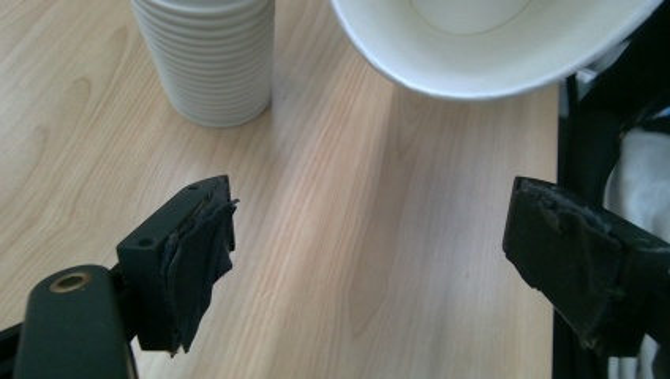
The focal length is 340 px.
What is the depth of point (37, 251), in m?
0.185
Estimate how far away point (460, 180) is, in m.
0.253
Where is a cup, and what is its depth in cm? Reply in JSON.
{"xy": [207, 35], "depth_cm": 16.3}
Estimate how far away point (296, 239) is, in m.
0.214
